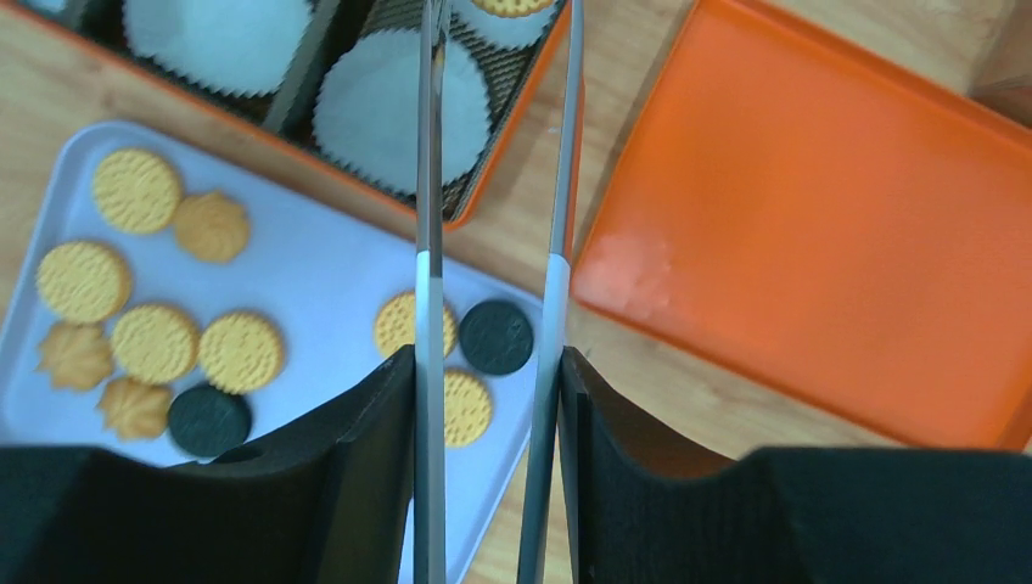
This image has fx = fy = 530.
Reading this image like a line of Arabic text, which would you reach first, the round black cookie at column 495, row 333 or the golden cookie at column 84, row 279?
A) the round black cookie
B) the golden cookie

A) the round black cookie

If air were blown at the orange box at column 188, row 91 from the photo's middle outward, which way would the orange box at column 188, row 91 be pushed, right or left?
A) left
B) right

A) left

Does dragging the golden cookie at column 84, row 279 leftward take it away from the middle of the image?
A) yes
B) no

A) yes

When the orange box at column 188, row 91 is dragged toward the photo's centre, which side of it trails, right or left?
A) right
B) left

B) left

